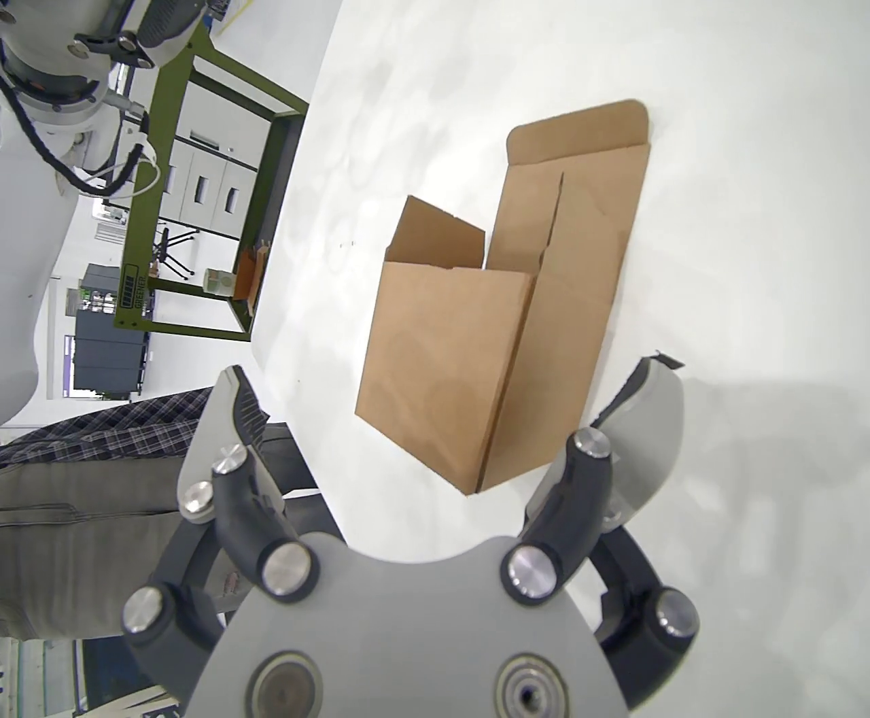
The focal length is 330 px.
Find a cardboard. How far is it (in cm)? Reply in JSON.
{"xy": [478, 372], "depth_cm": 13.0}
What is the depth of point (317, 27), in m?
1.750
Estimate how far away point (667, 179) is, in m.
0.147
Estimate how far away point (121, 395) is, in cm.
387.2
